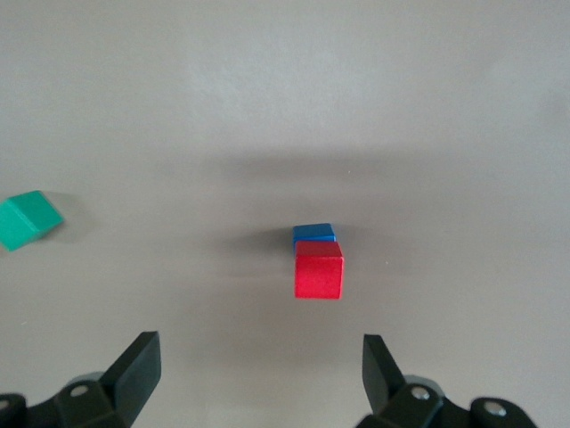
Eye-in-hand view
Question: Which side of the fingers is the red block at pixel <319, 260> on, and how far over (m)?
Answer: Best guess: 0.045 m right.

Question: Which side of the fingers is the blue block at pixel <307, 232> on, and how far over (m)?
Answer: Best guess: 0.038 m right.

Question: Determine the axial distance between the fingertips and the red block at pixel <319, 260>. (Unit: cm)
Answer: Around 19.1 cm forward.

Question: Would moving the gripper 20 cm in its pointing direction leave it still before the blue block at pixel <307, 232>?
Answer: yes

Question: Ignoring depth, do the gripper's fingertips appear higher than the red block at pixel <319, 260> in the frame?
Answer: No.

